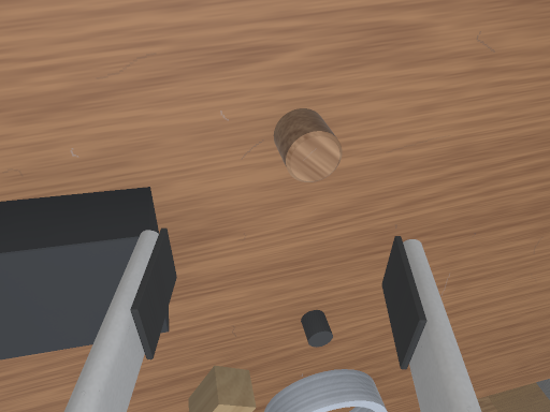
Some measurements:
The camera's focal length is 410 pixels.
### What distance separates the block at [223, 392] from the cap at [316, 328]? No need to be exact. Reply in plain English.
Close to 7 centimetres.

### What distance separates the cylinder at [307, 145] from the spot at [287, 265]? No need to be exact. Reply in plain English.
Close to 9 centimetres.

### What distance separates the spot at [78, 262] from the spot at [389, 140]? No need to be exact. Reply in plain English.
Close to 14 centimetres.

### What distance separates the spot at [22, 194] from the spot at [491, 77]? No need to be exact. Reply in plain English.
Close to 20 centimetres.

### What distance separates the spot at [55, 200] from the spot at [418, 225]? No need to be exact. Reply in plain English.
Close to 18 centimetres.

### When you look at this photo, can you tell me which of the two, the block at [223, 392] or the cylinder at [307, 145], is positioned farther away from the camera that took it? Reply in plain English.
The block lies farther out.

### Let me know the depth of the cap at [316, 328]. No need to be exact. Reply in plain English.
The cap at [316, 328] sits about 24 centimetres away.

